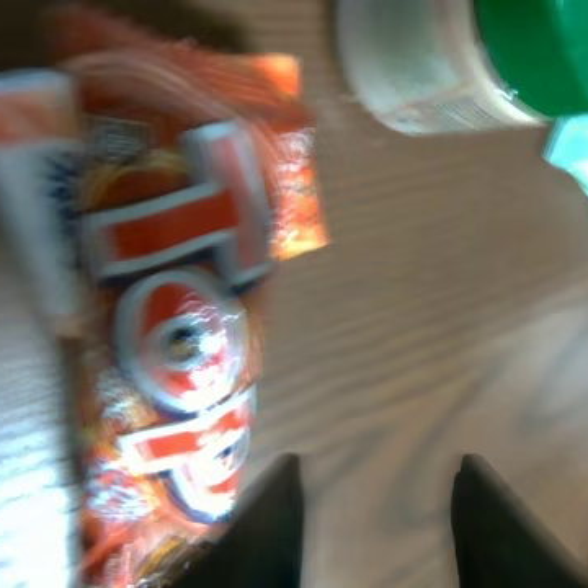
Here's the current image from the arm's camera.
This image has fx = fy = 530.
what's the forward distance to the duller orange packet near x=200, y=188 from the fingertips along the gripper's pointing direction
0.037 meters more.
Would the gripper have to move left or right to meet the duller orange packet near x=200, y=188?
The duller orange packet near x=200, y=188? left.
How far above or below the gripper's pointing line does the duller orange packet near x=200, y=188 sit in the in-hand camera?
Roughly 0.044 meters up.
